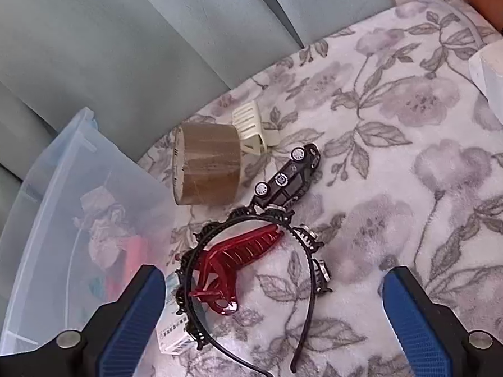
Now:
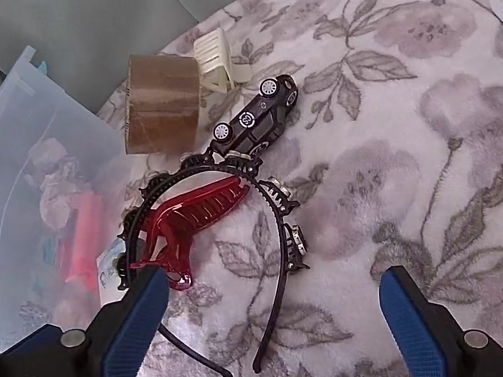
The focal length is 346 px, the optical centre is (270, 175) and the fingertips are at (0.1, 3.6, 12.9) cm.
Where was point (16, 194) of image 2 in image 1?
[80, 239]
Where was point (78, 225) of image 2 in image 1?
[126, 264]
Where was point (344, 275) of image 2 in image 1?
[358, 295]
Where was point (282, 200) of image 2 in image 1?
[310, 241]
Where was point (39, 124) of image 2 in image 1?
[96, 177]
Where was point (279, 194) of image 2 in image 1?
[309, 237]
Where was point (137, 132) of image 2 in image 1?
[190, 187]
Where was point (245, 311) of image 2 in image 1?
[283, 326]
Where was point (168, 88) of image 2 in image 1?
[214, 152]
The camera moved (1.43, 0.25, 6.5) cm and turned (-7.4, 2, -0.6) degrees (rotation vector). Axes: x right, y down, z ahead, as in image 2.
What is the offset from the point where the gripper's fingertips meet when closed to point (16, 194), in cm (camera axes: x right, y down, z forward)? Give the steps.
Same point in image 1: (80, 239)
Lens distortion: too large to triangulate
Estimated depth ≈ 21.7 cm
Right of the camera ≈ -19.9 cm
Down from the camera ≈ 1.5 cm
From the fingertips = (right, down, depth) - fingertips = (-19.9, 1.5, 21.7) - (0.1, 3.6, 12.9) = (-20.0, -2.1, 8.8) cm
Between the fingers? no
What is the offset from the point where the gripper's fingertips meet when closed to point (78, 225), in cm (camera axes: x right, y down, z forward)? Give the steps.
Same point in image 1: (126, 264)
Lens distortion: too large to triangulate
Estimated depth ≈ 26.9 cm
Right of the camera ≈ -17.0 cm
Down from the camera ≈ 4.4 cm
From the fingertips = (right, down, depth) - fingertips = (-17.0, 4.4, 26.9) - (0.1, 3.6, 12.9) = (-17.1, 0.8, 14.0) cm
Between the fingers? no
